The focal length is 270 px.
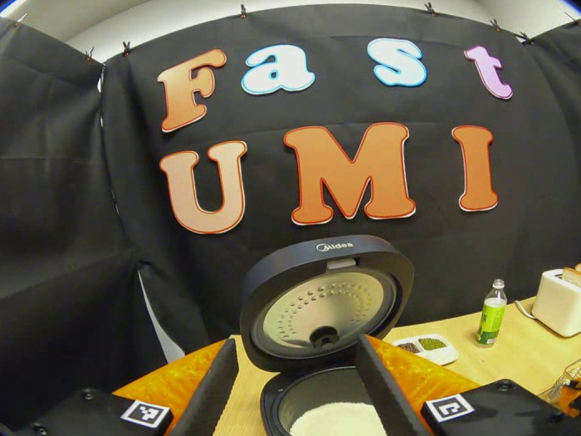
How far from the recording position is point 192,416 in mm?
63

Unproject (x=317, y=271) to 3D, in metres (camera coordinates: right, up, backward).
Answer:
(0.027, -0.059, -0.254)

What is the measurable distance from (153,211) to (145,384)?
0.94 meters

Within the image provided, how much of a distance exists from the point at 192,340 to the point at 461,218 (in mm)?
1164

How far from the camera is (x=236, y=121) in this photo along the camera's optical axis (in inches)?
30.14

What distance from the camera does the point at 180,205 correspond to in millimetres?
832

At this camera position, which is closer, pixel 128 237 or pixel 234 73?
pixel 234 73

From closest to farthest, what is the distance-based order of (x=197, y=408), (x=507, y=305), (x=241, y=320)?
1. (x=197, y=408)
2. (x=241, y=320)
3. (x=507, y=305)

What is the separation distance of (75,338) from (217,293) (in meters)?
0.53

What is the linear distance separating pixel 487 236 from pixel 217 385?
856mm

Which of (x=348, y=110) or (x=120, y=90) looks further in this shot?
(x=120, y=90)

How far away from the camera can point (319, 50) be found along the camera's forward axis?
709 millimetres

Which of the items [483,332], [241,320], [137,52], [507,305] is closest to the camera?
[241,320]

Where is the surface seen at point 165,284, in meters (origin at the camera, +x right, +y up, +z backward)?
(-0.498, -0.296, -0.941)

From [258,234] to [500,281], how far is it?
0.69 meters

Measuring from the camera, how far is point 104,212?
0.80 metres

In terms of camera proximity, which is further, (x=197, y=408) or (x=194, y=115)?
(x=194, y=115)

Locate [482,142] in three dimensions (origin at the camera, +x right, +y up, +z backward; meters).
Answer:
(0.603, 0.278, -0.643)

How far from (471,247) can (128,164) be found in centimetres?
123.1

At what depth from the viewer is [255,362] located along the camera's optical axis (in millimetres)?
328

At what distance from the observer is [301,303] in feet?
0.99

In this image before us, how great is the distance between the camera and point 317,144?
2.359 feet

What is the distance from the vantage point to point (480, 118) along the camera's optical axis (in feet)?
2.10
